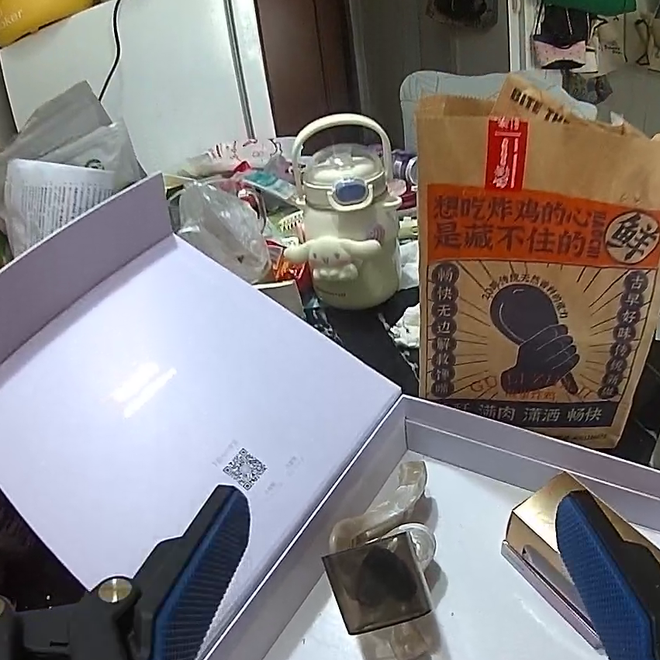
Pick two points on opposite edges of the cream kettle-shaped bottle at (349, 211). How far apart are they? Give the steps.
Physical size ≈ 9.0 cm
Opposite edges: (303, 211), (396, 212)
Size in pixels = √((396 − 303)² + (212 − 211)²) = 93 px
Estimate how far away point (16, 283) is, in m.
0.225
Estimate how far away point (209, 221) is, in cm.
39.2
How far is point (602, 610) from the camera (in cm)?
8.1
